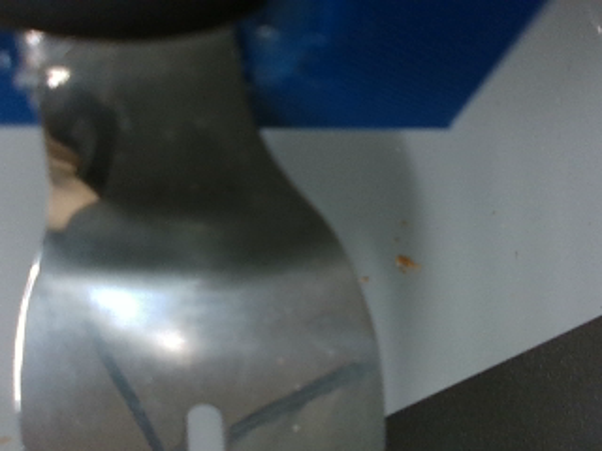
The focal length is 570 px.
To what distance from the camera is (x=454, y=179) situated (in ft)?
0.411

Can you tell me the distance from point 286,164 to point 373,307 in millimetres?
42

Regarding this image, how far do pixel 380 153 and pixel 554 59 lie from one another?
3.9 cm

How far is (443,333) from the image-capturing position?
0.143 metres

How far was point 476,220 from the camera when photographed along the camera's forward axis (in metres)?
0.130

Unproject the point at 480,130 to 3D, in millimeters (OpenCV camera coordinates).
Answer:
(36, -19, 121)

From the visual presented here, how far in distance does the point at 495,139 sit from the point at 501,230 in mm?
22

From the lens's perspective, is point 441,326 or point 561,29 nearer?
point 561,29

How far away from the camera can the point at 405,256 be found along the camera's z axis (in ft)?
0.433

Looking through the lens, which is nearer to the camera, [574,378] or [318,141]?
[318,141]

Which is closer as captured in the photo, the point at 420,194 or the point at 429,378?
the point at 420,194

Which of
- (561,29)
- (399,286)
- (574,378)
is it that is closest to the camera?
(561,29)

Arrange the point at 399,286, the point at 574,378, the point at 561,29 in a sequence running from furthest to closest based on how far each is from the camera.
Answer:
the point at 574,378 → the point at 399,286 → the point at 561,29

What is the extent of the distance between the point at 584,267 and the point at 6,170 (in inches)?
5.09

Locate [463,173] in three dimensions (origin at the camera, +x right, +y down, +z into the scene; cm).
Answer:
(3.3, -1.1, 12.5)

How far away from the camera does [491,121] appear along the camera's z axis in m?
0.121

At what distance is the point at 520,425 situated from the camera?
16.2 cm

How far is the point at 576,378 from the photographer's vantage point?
157 mm

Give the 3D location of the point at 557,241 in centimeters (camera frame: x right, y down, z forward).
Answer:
(5.8, 0.4, 13.5)

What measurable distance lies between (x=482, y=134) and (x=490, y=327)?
0.051 meters

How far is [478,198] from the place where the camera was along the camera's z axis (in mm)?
128

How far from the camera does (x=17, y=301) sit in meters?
0.124

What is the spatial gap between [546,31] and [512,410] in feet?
0.330
